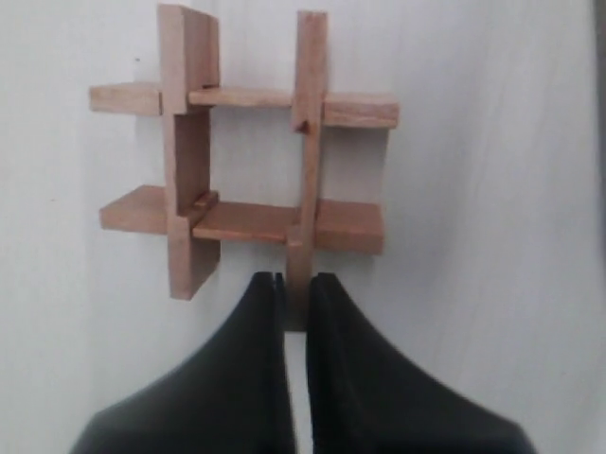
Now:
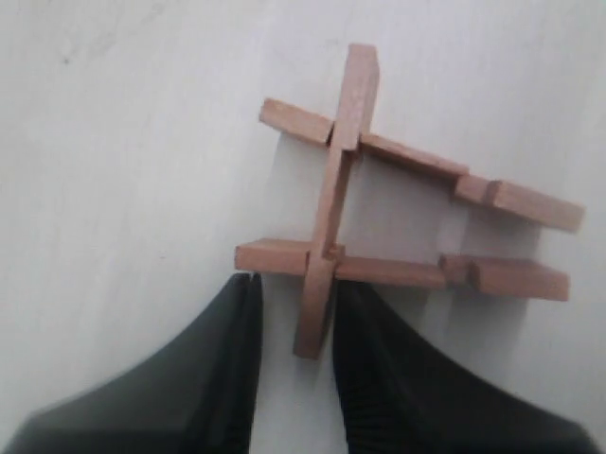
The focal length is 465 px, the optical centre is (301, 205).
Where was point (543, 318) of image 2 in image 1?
[394, 206]
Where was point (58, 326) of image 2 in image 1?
out of view
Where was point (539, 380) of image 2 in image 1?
[397, 258]
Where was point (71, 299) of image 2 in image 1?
out of view
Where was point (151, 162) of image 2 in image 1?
[12, 117]
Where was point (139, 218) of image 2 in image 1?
[18, 174]
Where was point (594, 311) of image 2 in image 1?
[435, 193]
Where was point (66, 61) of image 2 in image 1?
out of view
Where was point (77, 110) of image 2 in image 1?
out of view
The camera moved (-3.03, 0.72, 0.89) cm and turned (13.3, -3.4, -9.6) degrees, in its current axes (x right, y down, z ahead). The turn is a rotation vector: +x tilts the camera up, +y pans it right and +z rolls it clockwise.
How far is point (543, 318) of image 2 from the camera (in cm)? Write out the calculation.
In image 1: (394, 206)
Lens distortion: small
With the camera's turn undone = (394, 206) rotated by (-13.3, 3.4, 9.6) degrees = (416, 335)
Parallax in x = 416 - 543 = -127 px
Pixels from centre = 416 - 301 = 115 px
Depth = (focal length * move right - pixels from centre * move ahead) / parallax = (465 * (-3.03) - 115 * 0.89) / (-127) = (-1408.95 - 102.35) / (-127) = -1511.3 / (-127) = 11.9 cm
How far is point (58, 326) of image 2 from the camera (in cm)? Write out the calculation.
In image 1: out of view, so can't triangulate
Depth by eye ~ 15.0 cm
